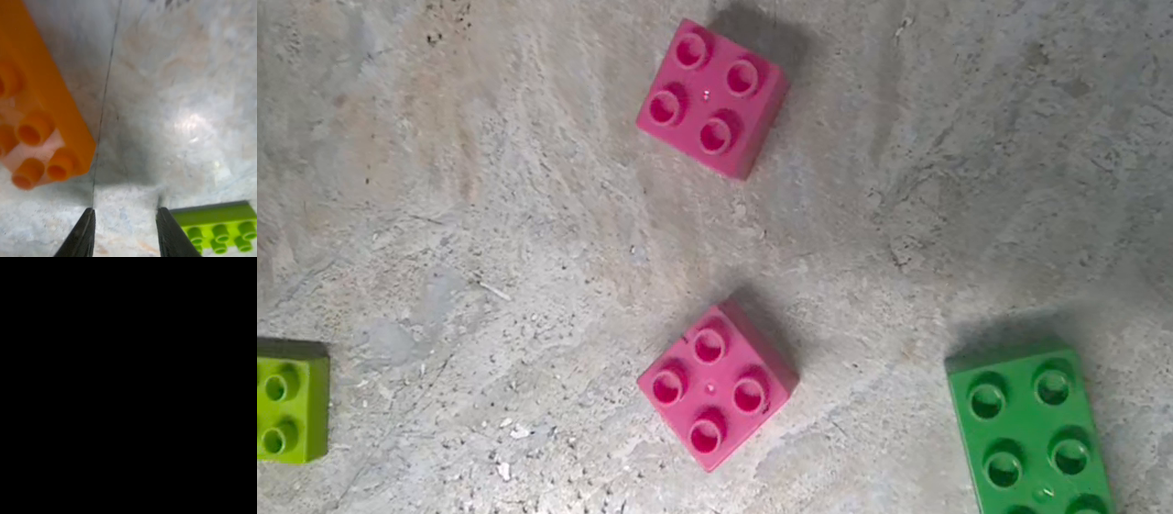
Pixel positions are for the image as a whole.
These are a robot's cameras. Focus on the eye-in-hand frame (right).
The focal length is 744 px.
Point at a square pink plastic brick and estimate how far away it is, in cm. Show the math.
Pixel: (716, 385)
Edges: (669, 427), (763, 345)
Apparent span = sqrt((763 - 669)^2 + (427 - 345)^2) = 125 px
True span ≈ 3.4 cm
Depth = focal length * true span / apparent span = 744 * 3.4 / 125 = 20.2 cm
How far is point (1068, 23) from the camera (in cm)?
20.6
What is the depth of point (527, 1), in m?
0.237
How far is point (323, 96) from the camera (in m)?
0.250
